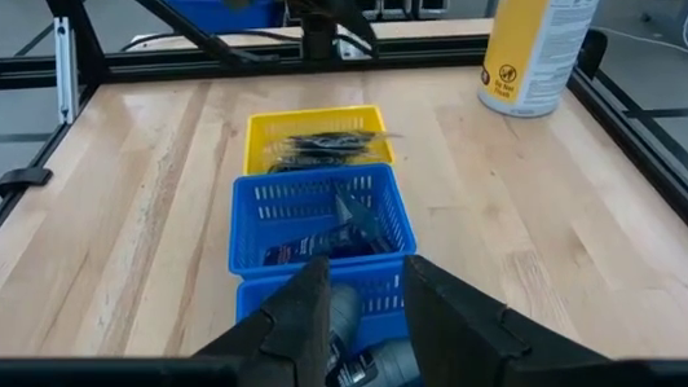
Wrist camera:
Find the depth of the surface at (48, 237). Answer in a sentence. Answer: Its depth is about 16.6 inches.
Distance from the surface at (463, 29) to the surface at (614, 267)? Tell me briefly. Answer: About 20.8 inches.
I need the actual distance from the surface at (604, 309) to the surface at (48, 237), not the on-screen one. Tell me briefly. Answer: roughly 21.2 inches
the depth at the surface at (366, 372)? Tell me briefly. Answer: About 11.1 inches.
